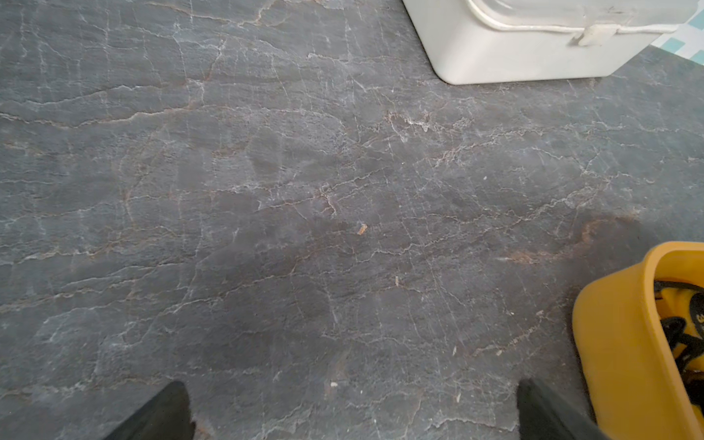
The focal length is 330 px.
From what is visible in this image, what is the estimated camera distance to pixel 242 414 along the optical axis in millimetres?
165

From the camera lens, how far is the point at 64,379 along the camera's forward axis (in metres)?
0.15

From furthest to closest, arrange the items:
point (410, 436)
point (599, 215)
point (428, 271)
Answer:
1. point (599, 215)
2. point (428, 271)
3. point (410, 436)

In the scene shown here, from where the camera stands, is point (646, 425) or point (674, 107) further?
point (674, 107)

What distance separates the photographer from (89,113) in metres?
0.20

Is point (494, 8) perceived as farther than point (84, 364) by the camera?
Yes

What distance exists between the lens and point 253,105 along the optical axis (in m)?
0.23

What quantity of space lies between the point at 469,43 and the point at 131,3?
0.26 metres

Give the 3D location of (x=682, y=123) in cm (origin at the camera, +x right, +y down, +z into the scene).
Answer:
(40.0, -11.0, 39.9)

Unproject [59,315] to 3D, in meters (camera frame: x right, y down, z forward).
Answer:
(-0.141, 0.043, 0.159)

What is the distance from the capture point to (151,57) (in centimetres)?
22.6

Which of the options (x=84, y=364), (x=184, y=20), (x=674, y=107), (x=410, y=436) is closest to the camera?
(x=84, y=364)

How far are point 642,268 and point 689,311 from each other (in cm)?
8.6

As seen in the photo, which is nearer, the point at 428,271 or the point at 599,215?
the point at 428,271

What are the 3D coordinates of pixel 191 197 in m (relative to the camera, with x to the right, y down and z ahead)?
(-0.097, -0.013, 0.198)

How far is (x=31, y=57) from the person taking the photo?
20.2cm

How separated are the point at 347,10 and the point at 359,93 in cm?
9.1

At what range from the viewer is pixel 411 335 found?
204mm

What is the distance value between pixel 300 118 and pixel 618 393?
0.26 metres

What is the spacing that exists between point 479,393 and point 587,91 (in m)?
0.34

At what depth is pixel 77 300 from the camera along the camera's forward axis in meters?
0.16

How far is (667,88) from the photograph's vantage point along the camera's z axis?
0.42 meters

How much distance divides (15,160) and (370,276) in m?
0.21
